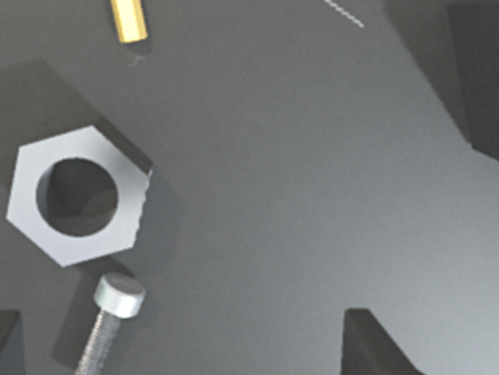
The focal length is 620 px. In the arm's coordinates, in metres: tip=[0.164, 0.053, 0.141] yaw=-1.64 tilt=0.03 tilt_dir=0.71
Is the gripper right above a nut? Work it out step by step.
Nut: pixel (58, 220)
Where the gripper would land: (189, 218)
Error right in the image ≈ -0.040 m
Error up in the image ≈ 0.003 m
Image right, in the arm's axes = (cos(yaw), sin(yaw)) = (cos(-1.64), sin(-1.64)) = (-0.069, -0.998)
Image up, in the arm's axes = (-sin(yaw), cos(yaw)) = (0.998, -0.069)
Move = error right · image right + error up · image up = -0.040 · (-0.069, -0.998) + 0.003 · (0.998, -0.069) = (0.006, 0.040) m
Target = tip + move = (0.164, 0.053) + (0.006, 0.040) = (0.170, 0.093) m
Length of the move = √(0.006² + 0.040²) = 0.040 m
Lined up (within 0.02 m)? 0.040 ≥ 0.02, so no
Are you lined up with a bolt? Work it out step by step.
Bolt: pixel (115, 304)
Where the gripper would land: (189, 218)
Error right in the image ≈ -0.023 m
Error up in the image ≈ -0.024 m
Image right, in the arm's axes = (cos(yaw), sin(yaw)) = (cos(-1.64), sin(-1.64)) = (-0.069, -0.998)
Image up, in the arm's axes = (-sin(yaw), cos(yaw)) = (0.998, -0.069)
Move = error right · image right + error up · image up = -0.023 · (-0.069, -0.998) + (-0.024) · (0.998, -0.069) = (-0.022, 0.025) m
Target = tip + move = (0.164, 0.053) + (-0.022, 0.025) = (0.142, 0.078) m
Length of the move = √((-0.022)² + 0.025²) = 0.033 m
Lined up (within 0.02 m)? 0.033 ≥ 0.02, so no
